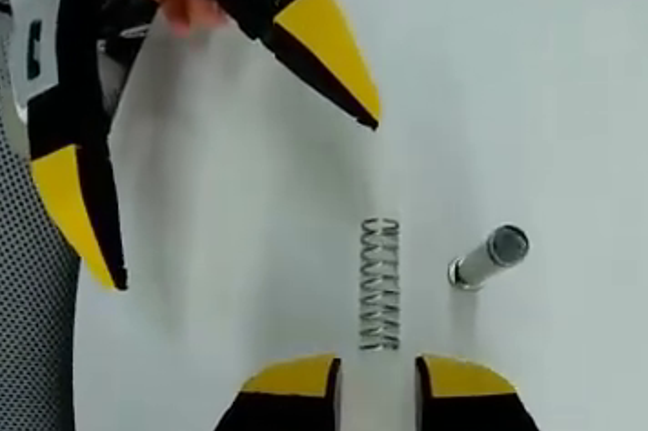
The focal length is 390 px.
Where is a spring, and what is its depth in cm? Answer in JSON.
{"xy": [379, 311], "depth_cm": 14.9}
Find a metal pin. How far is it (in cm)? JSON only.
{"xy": [505, 248], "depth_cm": 9.8}
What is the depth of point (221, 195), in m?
0.170
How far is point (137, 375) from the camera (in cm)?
14.1
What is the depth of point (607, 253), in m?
0.152
